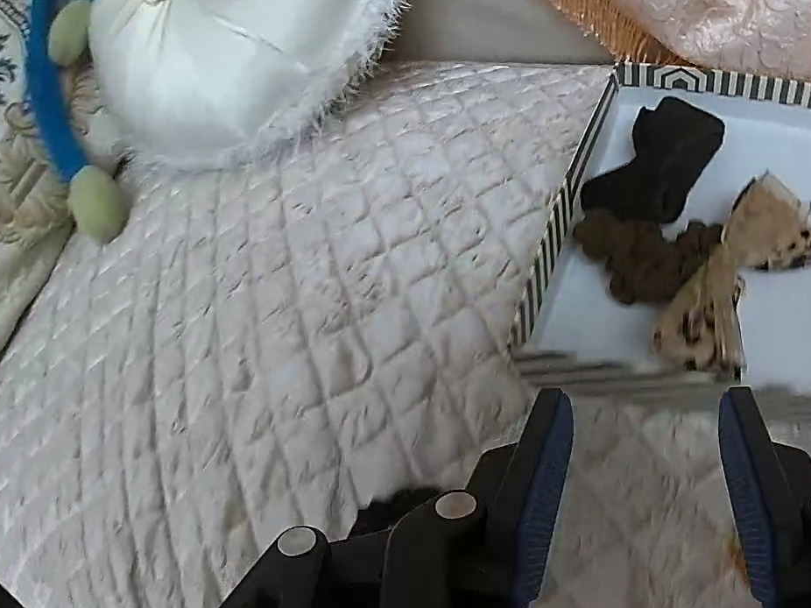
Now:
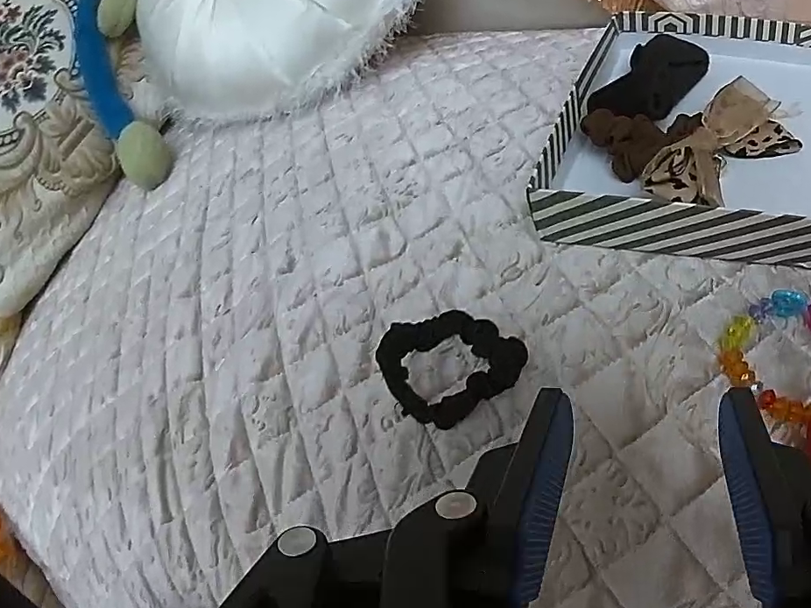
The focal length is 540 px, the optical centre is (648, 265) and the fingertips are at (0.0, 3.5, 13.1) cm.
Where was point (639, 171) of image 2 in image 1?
[643, 302]
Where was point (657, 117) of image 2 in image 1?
[665, 222]
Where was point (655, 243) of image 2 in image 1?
[662, 402]
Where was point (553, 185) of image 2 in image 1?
[540, 319]
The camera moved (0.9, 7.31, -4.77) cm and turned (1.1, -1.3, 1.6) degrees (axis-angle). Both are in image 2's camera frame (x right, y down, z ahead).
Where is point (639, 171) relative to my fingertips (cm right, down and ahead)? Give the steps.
In image 1: (643, 302)
Lens distortion: small
Without the rotation = (643, 302) rotated by (-1.1, 1.3, -1.6) degrees = (656, 312)
Disparity in y = 312 - 171 = 141 px
Pixels from centre = 312 - 265 = 47 px
Depth = (focal length * move down - pixels from centre * move ahead) / disparity = (540 * 7.31 - 47 * (-4.77)) / 141 = (3947.4 - (-224.19)) / 141 = 4171.59 / 141 = 29.6 cm
Right of the camera = (x - centre x) * depth / focal length = (639 - 648) * 29.6 / 540 = -0.5 cm
Down from the camera = (y - centre y) * depth / focal length = (171 - 265) * 29.6 / 540 = -5.2 cm
From the fingertips = (right, down, depth) - fingertips = (-0.5, -5.2, 29.6) - (0.0, 3.5, 13.1) = (-0.5, -8.7, 16.5) cm
If I closed now, would that point be between the fingertips? no
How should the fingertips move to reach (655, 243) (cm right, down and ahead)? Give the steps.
In image 1: (662, 402)
Lens distortion: small
Without the rotation = (662, 402) rotated by (-1.1, 1.3, -1.6) degrees = (678, 413)
Disparity in y = 413 - 243 = 170 px
Pixels from centre = 413 - 265 = 148 px
Depth = (focal length * move down - pixels from centre * move ahead) / disparity = (540 * 7.31 - 148 * (-4.77)) / 170 = (3947.4 - (-705.96)) / 170 = 4653.36 / 170 = 27.4 cm
Right of the camera = (x - centre x) * depth / focal length = (655 - 648) * 27.4 / 540 = 0.4 cm
Down from the camera = (y - centre y) * depth / focal length = (243 - 265) * 27.4 / 540 = -1.1 cm
From the fingertips = (right, down, depth) - fingertips = (0.4, -1.1, 27.4) - (0.0, 3.5, 13.1) = (0.4, -4.6, 14.3) cm
If I closed now, would that point be between the fingertips? no
